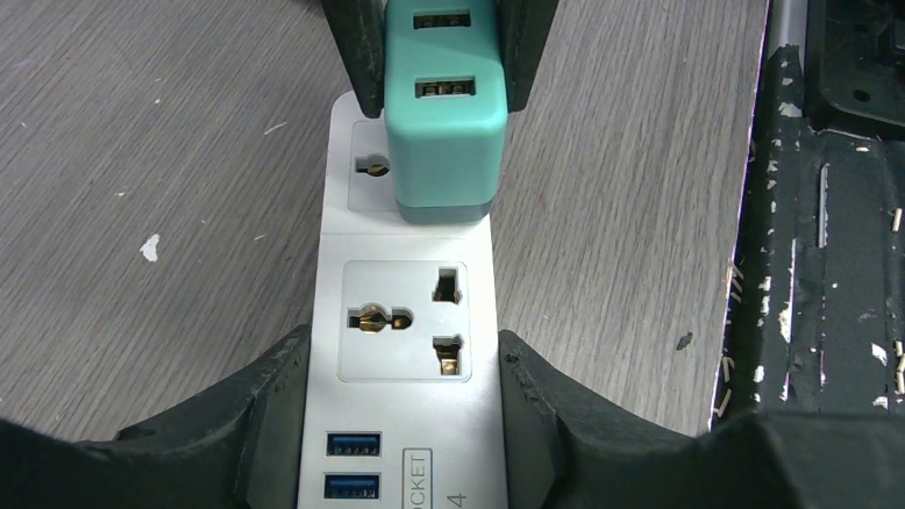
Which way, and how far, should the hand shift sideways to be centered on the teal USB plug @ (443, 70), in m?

right by 0.009 m

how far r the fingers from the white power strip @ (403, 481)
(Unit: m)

0.044 m

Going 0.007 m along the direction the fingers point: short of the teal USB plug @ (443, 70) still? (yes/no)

yes

